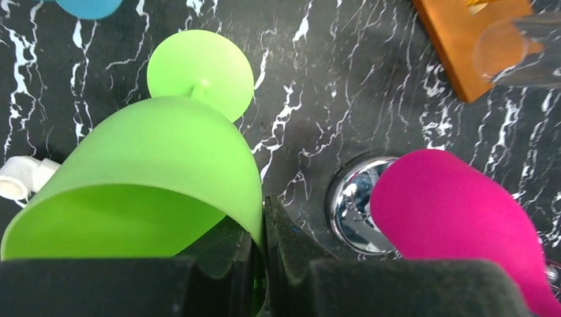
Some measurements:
> What's the range from the camera to the surface at <383, 310>?
[A] 2.0 centimeters
[B] 3.1 centimeters
B
> What's the range from the camera to the surface at <270, 102>?
[A] 40.8 centimeters
[B] 64.1 centimeters
A
> What's the range from the camera to the surface at <144, 44>?
[A] 36.2 centimeters
[B] 22.3 centimeters
A
> What's the range from the camera to the surface at <192, 271>?
[A] 3.5 centimeters
[B] 6.9 centimeters
A
> What's the range from the camera to the surface at <309, 155>?
[A] 94.9 centimeters
[B] 43.7 centimeters
B
> What's the range from the camera to the surface at <409, 113>?
[A] 45.1 centimeters
[B] 25.2 centimeters
A
> Let me know the depth of the surface at <295, 16>.
[A] 10.7 centimeters
[B] 20.3 centimeters
[C] 38.9 centimeters
[D] 74.2 centimeters
C
